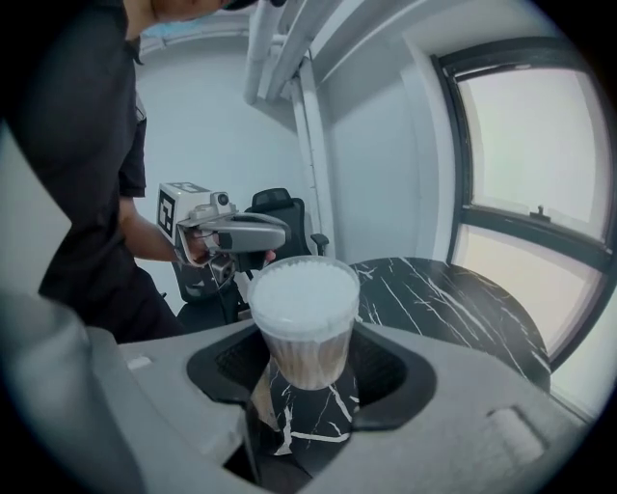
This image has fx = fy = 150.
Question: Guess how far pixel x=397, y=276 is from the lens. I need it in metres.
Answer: Roughly 0.518 m.

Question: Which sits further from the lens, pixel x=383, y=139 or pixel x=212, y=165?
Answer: Pixel x=212, y=165.

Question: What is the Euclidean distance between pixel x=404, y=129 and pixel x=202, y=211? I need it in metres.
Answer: Roughly 0.810 m.

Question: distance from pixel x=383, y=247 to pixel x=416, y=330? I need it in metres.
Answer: Roughly 0.619 m.

